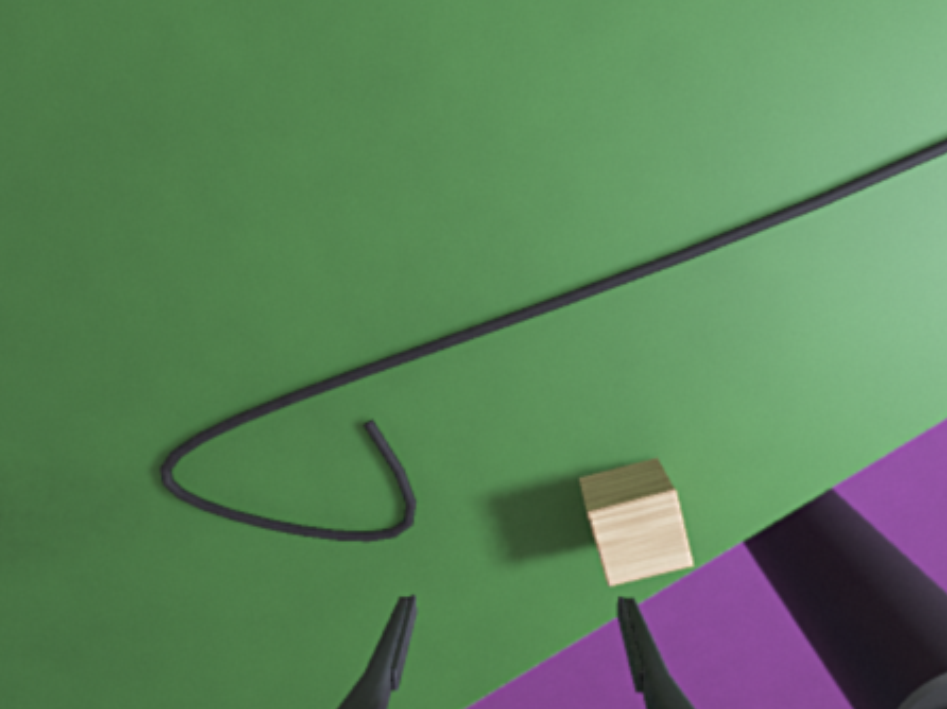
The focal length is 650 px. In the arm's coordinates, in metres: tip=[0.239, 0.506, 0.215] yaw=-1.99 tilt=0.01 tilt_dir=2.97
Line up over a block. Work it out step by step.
Block: pixel (635, 521)
Where the gripper would land: (516, 429)
Offset right in the picture ≈ 0.052 m
Offset up in the picture ≈ -0.028 m
Picture right, in the arm's axes = (cos(yaw), sin(yaw)) = (cos(-1.99), sin(-1.99)) = (-0.407, -0.913)
Picture up, in the arm's axes = (-sin(yaw), cos(yaw)) = (0.913, -0.407)
Move = offset right × picture right + offset up × picture up = 0.052 × (-0.407, -0.913) + (-0.028) × (0.913, -0.407) = (-0.047, -0.036) m
Target = tip + move = (0.239, 0.506) + (-0.047, -0.036) = (0.192, 0.470) m
Distance to move = √((-0.047)² + (-0.036)²) = 0.059 m
Already lined up (within 0.02 m)? 0.059 ≥ 0.02, so no
